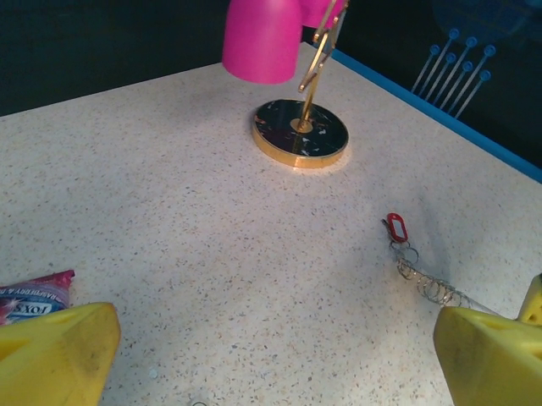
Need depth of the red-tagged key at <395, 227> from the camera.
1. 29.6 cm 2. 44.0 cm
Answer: 2. 44.0 cm
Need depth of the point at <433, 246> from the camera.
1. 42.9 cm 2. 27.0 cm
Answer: 1. 42.9 cm
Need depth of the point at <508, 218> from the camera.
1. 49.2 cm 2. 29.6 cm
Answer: 1. 49.2 cm
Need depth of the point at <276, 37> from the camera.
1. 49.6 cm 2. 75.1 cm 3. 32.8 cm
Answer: 3. 32.8 cm
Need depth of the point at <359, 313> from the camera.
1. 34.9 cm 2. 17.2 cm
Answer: 1. 34.9 cm
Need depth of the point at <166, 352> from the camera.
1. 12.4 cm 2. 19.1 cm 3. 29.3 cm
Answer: 3. 29.3 cm
